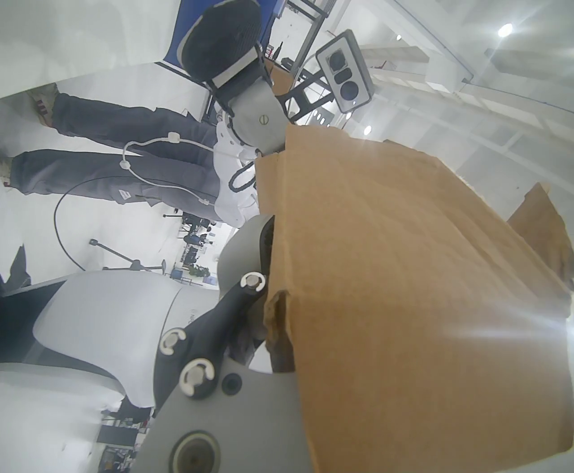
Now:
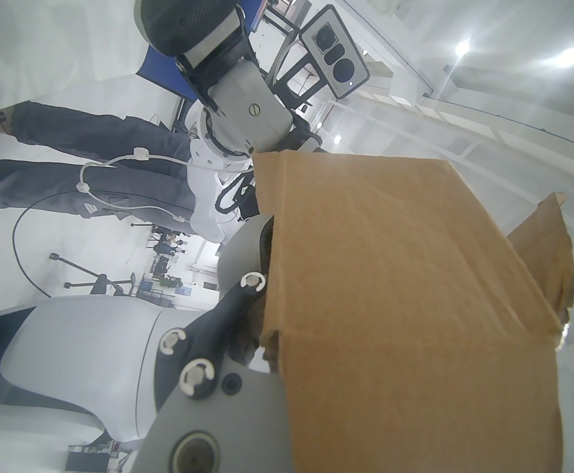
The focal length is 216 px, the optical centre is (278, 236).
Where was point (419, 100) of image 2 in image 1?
[458, 86]
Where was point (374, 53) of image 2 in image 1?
[408, 37]
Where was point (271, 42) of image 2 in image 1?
[299, 32]
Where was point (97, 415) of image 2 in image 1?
[118, 379]
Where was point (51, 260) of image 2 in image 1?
[90, 245]
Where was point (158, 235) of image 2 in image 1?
[188, 227]
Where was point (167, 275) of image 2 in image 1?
[195, 264]
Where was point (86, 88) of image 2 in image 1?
[121, 83]
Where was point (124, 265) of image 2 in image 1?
[156, 253]
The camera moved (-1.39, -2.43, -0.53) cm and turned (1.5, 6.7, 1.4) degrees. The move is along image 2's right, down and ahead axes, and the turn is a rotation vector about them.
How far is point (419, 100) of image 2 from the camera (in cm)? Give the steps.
Match in image 1: (458, 86)
Lens distortion: too large to triangulate
Estimated depth ≈ 481.2 cm
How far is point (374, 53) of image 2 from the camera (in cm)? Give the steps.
Match in image 1: (408, 37)
Lens distortion: too large to triangulate
Estimated depth ≈ 458.0 cm
